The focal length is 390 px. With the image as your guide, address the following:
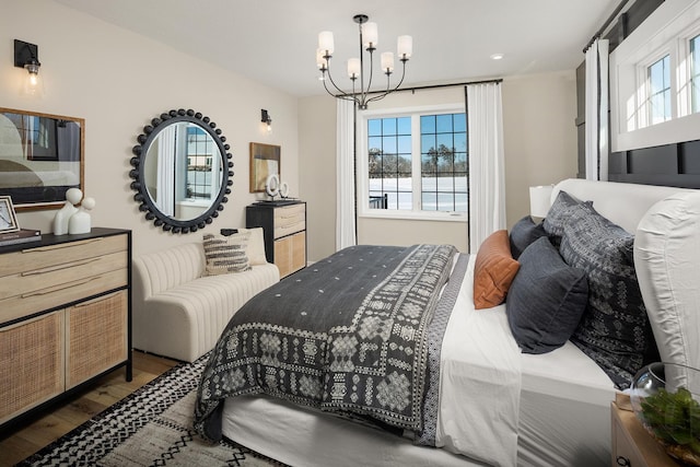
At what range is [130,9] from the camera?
2785 mm

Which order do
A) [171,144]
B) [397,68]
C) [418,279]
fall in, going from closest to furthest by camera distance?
[418,279], [171,144], [397,68]

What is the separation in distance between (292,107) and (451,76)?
7.35ft

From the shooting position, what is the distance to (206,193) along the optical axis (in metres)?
4.01

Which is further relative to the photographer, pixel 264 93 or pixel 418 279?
pixel 264 93

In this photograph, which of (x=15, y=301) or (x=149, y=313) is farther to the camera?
(x=149, y=313)

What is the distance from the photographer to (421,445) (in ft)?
5.01

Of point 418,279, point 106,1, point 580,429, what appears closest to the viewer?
point 580,429

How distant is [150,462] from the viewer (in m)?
1.79

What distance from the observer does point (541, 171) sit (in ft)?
15.3

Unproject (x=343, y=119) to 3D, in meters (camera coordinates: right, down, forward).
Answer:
(-0.08, -1.58, 5.38)

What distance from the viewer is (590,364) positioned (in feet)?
4.61

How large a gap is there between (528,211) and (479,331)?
363 cm

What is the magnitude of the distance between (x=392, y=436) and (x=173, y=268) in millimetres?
2377

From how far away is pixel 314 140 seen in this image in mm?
5680

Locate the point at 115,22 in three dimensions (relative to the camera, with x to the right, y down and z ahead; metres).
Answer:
(-1.82, -1.64, 3.01)

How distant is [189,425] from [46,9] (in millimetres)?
2832

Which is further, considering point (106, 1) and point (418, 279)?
point (106, 1)

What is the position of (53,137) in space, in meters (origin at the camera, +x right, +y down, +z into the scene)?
(-2.01, -0.65, 2.61)

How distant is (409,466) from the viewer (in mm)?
1528

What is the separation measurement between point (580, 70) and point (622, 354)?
3.79m

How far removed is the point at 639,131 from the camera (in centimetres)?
255

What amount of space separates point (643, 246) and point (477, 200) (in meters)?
3.71
